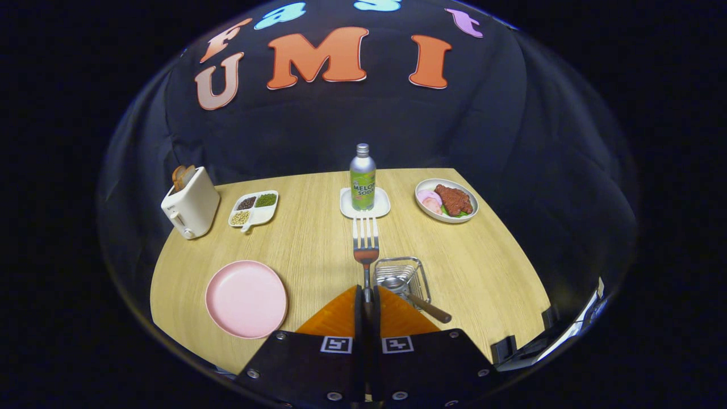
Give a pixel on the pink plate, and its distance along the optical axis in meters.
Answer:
[247,298], 0.285 meters

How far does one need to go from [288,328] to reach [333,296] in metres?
0.12

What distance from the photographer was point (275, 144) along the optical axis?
65.1 cm

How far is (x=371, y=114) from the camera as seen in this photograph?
591 millimetres

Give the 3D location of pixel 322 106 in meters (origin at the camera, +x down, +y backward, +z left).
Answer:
(-0.432, -0.551, 0.162)

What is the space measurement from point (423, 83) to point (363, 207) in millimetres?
550

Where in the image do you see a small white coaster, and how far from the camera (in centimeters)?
[381,205], 52.0 centimeters

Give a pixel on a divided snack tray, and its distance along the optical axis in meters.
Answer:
(254,209), 0.488 meters

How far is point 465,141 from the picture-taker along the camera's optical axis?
67.8cm

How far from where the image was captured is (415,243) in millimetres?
421

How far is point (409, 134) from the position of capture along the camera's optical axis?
66.5 centimetres

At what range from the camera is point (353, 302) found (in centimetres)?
11.3

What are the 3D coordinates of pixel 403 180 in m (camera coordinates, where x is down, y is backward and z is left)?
(-0.125, -0.634, -0.124)

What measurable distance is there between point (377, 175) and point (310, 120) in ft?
1.16

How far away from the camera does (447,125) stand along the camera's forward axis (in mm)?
628

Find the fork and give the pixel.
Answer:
[365,242]

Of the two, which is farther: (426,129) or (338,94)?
(426,129)

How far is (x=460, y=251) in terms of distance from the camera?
39.5cm

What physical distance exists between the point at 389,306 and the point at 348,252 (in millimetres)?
302

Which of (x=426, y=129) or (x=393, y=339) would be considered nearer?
(x=393, y=339)

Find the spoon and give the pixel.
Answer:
(412, 294)

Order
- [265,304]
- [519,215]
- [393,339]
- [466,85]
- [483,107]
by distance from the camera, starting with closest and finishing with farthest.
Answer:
1. [393,339]
2. [265,304]
3. [466,85]
4. [483,107]
5. [519,215]
